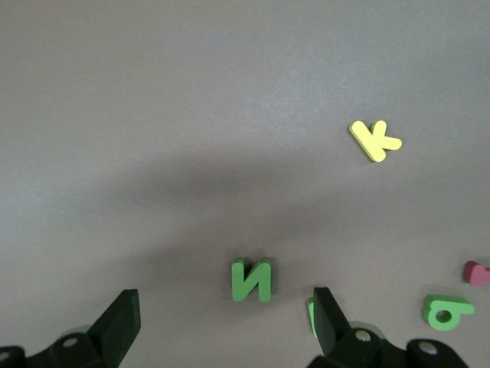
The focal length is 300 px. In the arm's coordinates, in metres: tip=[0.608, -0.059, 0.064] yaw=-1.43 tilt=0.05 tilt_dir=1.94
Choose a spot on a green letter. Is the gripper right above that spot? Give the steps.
Green letter: at (259, 276)
Spot straight below the gripper: (236, 251)
Error right in the image: about 0.018 m
Error up in the image: about -0.017 m
Image right, in the arm's axes = (cos(yaw), sin(yaw)) = (cos(-1.43), sin(-1.43)) = (0.140, -0.990)
Image up, in the arm's axes = (-sin(yaw), cos(yaw)) = (0.990, 0.140)
Move = error right * image right + error up * image up = 0.018 * (0.140, -0.990) + (-0.017) * (0.990, 0.140) = (-0.014, -0.020) m
Goal = tip + move = (0.608, -0.059) + (-0.014, -0.020) = (0.594, -0.079) m
Length of the move = sqrt((-0.014)^2 + (-0.020)^2) = 0.024 m
Lined up (within 0.02 m)? 0.024 >= 0.02, so no
